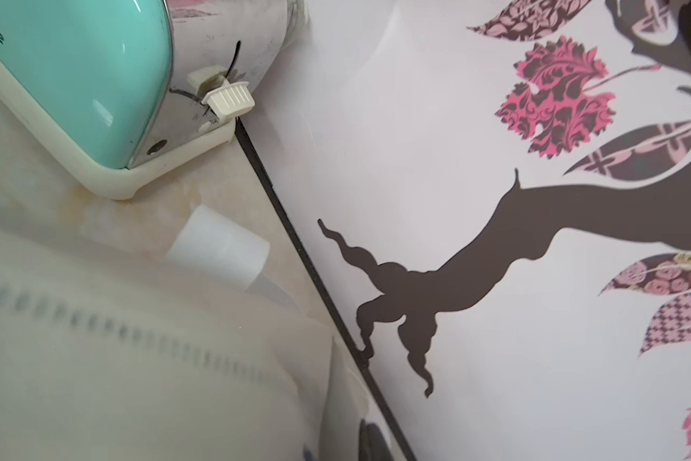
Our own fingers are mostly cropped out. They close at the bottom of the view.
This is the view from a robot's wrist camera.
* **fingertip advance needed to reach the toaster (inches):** 7.2
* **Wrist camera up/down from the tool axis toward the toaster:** up
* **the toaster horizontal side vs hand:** left
